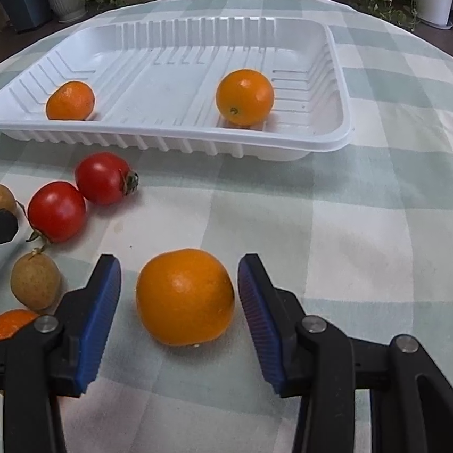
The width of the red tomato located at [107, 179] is 1 inch.
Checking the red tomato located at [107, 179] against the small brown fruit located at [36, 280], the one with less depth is the small brown fruit.
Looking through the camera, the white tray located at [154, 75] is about 11 inches away.
